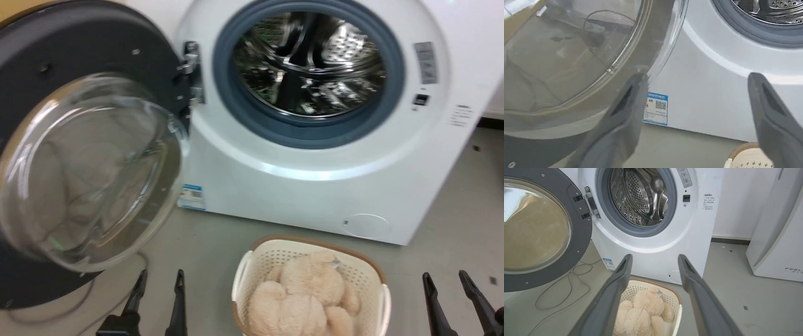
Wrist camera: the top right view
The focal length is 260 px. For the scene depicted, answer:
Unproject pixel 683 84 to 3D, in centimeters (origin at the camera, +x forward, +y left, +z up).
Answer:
(60.0, -7.0, -0.1)

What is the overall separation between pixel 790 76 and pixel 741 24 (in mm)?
160

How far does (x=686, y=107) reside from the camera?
2.106 ft

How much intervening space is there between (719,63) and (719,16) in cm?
10.2

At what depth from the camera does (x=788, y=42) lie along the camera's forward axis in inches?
18.69

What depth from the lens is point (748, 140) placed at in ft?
2.12

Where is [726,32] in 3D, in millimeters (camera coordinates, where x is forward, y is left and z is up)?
(508, -148, 107)

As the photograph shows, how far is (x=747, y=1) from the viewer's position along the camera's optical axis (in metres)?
0.81

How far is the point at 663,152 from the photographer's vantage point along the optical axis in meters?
0.68

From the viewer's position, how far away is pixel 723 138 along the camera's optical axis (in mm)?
694

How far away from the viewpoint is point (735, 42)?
20.23 inches

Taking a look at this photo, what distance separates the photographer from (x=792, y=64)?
19.55 inches

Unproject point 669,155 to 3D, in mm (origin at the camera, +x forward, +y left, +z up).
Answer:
(671, -40, -182)

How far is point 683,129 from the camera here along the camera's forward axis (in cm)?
69.3
